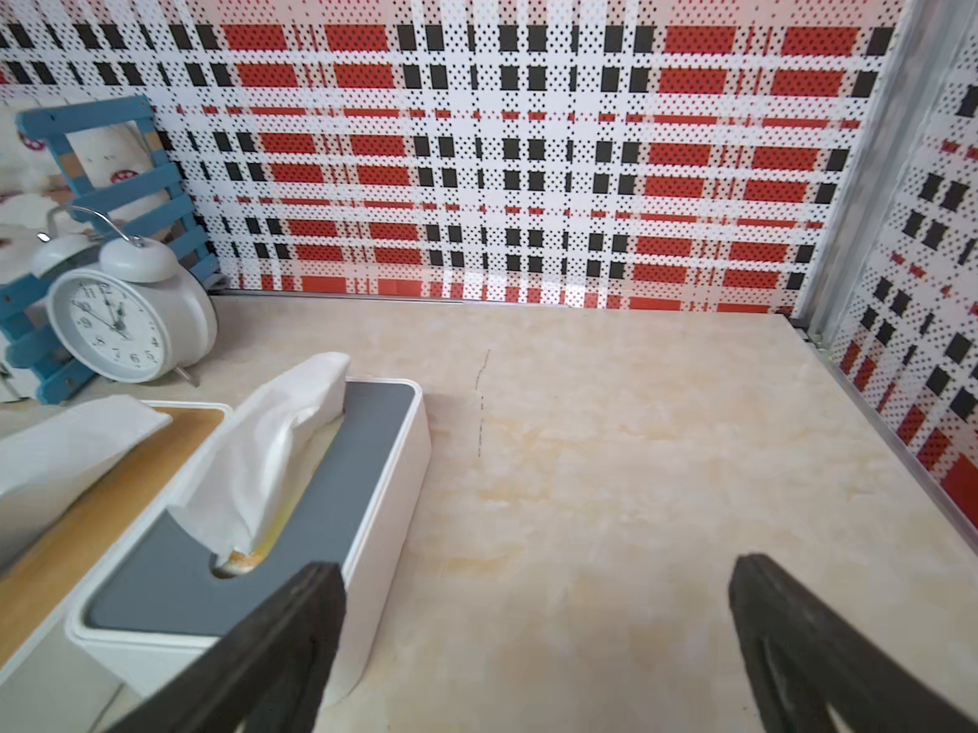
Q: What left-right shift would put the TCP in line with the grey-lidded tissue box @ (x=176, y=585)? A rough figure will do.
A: Maybe 0.17 m to the left.
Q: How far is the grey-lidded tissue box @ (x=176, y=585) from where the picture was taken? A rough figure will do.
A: 0.20 m or so.
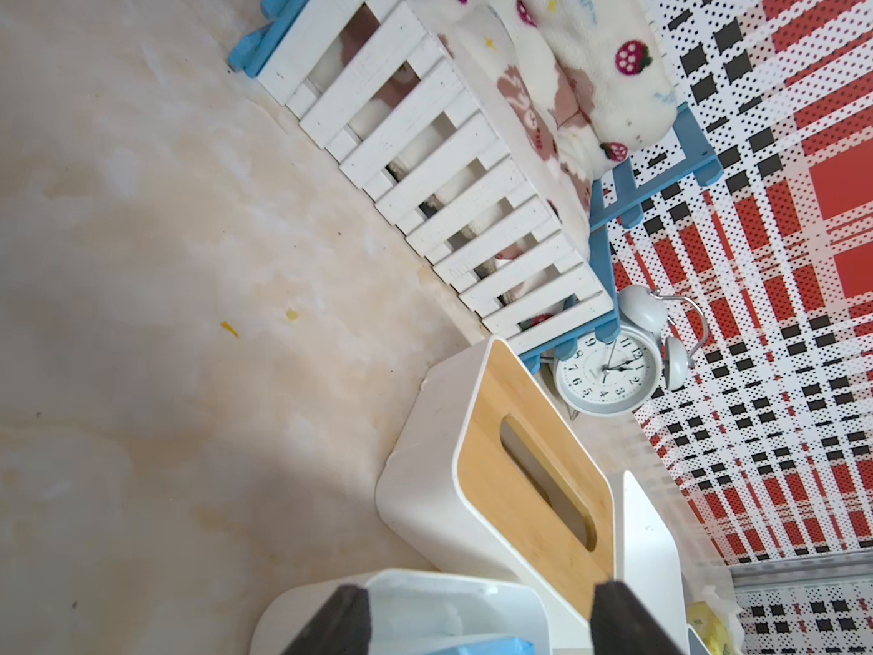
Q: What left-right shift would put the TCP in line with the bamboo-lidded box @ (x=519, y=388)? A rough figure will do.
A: Maybe 0.03 m to the right.
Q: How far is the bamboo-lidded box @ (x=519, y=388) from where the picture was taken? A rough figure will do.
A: 0.28 m or so.
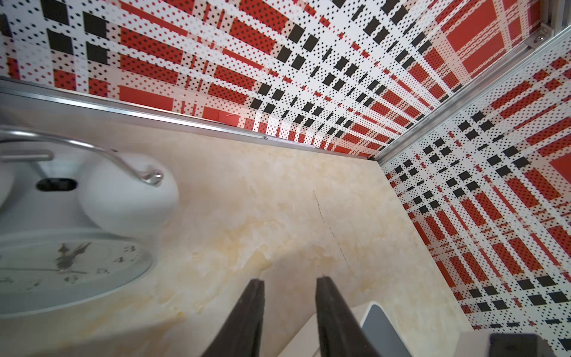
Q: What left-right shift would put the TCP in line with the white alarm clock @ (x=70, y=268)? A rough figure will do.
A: Maybe 0.14 m to the left.
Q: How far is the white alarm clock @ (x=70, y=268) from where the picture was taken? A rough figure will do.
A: 0.13 m or so.
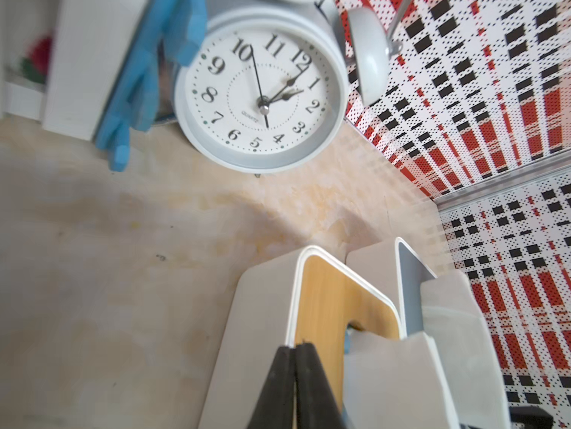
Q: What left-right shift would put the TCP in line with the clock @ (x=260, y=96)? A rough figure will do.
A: Maybe 0.02 m to the left.
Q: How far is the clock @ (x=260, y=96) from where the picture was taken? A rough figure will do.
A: 0.16 m or so.
